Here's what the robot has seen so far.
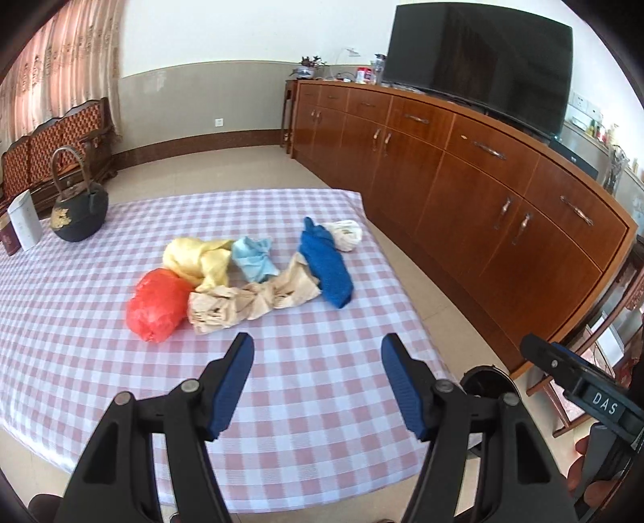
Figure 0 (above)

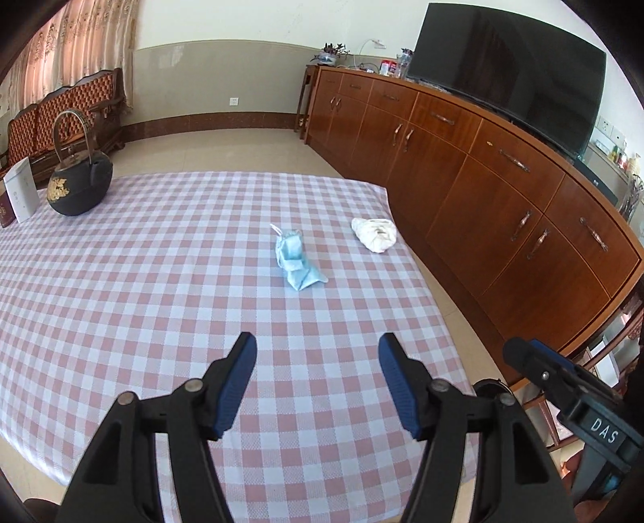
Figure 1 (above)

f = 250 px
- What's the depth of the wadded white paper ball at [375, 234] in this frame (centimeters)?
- 31.3 cm
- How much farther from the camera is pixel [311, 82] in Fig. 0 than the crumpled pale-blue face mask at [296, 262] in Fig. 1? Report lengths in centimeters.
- 123.0 cm
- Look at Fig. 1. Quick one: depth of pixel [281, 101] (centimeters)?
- 206.8 cm
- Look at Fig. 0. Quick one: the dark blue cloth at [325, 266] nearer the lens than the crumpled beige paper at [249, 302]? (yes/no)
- No
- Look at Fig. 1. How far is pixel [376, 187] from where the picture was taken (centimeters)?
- 50.0 cm
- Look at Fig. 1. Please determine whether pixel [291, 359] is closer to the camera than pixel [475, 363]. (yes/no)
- Yes
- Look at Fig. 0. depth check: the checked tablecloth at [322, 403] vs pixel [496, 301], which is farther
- Pixel [496, 301]
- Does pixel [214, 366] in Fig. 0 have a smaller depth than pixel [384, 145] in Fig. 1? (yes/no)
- Yes
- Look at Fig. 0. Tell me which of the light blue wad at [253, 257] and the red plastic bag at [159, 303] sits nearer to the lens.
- The red plastic bag
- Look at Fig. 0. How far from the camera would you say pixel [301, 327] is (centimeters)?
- 25.9 cm
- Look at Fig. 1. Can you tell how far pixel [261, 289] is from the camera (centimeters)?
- 25.0 cm
